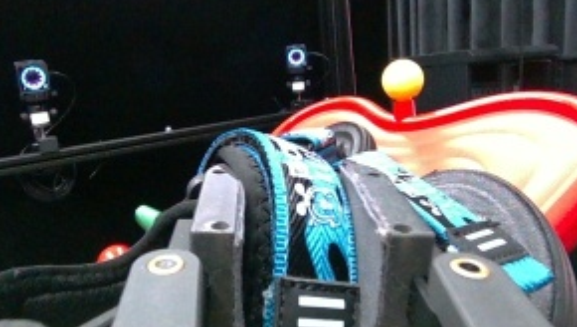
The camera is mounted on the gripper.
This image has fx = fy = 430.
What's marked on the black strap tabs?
Pale parallel bars
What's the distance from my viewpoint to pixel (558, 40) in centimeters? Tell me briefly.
Roughly 187 cm from the viewpoint.
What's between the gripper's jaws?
A blue and black patterned strap
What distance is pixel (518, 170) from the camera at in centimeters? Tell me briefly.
28 cm or so.
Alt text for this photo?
A robot gripper's view of a sandal-like item with patterned straps, with a red-rimmed object and ring-lit cameras behind it.
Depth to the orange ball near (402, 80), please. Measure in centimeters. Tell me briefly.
35 cm, roughly.
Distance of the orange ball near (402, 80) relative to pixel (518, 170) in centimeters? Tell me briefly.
Just about 11 cm.
